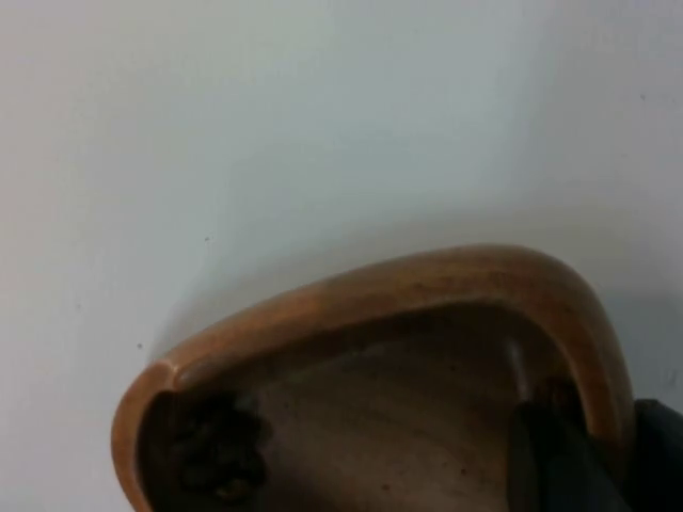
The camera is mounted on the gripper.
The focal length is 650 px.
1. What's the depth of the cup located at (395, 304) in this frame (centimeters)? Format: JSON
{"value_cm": 11.1}
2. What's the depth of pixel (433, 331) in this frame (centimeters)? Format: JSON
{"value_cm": 12.1}
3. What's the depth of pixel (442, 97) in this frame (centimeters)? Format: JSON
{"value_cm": 13.8}
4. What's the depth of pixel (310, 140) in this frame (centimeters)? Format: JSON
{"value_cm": 14.3}
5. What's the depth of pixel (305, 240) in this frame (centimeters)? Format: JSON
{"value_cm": 14.3}
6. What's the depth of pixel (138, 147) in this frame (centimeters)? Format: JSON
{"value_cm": 14.8}
